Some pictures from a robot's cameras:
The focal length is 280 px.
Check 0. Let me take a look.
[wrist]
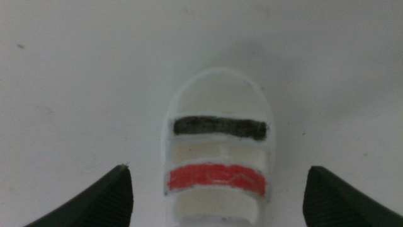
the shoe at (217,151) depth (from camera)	12.8 centimetres
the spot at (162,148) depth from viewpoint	15.1 centimetres
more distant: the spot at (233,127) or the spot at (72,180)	the spot at (72,180)
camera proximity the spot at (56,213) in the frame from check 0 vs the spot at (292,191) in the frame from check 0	the spot at (56,213) in the frame from check 0
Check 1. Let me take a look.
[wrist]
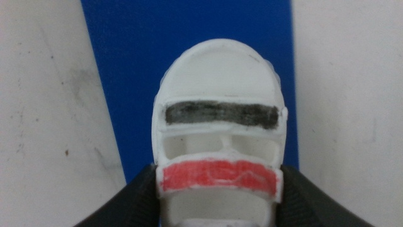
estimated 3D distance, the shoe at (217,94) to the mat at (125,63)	6.5 centimetres
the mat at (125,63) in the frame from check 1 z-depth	14.7 centimetres
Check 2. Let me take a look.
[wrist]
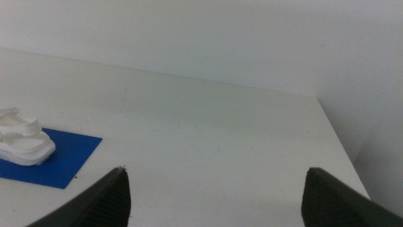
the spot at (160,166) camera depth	36.7 centimetres
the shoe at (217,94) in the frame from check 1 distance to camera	10.4 centimetres
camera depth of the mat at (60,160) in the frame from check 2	35.5 centimetres
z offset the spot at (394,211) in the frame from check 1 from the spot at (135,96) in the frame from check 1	3.3 centimetres
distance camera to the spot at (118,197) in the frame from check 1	9.0 centimetres
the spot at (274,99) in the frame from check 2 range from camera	60.7 centimetres
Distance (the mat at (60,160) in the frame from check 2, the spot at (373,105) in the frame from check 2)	61.3 centimetres
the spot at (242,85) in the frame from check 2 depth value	63.0 centimetres
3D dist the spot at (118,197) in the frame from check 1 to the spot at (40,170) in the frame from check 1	9.3 centimetres
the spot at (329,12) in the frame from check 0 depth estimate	14.7 centimetres
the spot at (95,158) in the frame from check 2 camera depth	36.8 centimetres
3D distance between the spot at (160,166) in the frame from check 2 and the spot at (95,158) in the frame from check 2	8.4 centimetres
